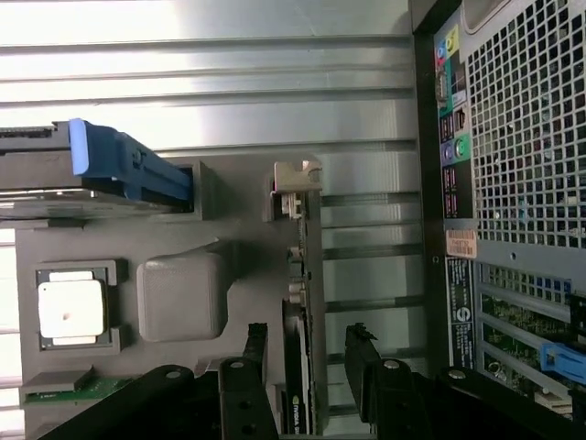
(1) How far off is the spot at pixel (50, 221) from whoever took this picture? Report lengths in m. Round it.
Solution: around 0.22 meters
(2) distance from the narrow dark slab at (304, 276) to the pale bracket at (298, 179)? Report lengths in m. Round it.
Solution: around 0.06 meters
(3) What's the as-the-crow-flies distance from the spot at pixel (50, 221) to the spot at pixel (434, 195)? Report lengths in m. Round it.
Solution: around 0.25 meters
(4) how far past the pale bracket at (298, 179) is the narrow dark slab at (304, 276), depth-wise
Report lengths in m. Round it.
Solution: around 0.05 meters
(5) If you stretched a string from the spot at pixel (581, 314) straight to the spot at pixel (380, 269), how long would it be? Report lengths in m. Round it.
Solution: around 0.14 meters
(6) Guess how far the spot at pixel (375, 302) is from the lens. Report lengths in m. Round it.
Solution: around 0.27 meters
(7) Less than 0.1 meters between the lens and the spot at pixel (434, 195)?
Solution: no
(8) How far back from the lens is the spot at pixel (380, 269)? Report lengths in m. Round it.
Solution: around 0.27 meters
